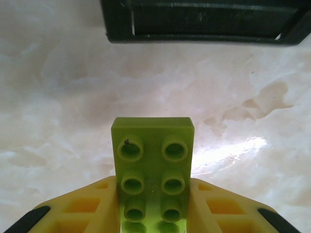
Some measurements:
measured depth of the black bin at column 204, row 21 (cm) = 10.5
greater camera distance (point column 226, row 142, the lime green lego at column 153, row 160) = point column 226, row 142
point column 260, row 165 depth value (cm) = 17.8
nearer the camera, point column 60, row 131 or point column 149, row 183 = point column 149, row 183
point column 34, row 194 vs point column 190, row 14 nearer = point column 190, row 14
spatial distance point column 34, row 194 to the black bin at column 204, row 21 (cm) = 18.9
measured depth of point column 30, row 177 (cm) = 16.1
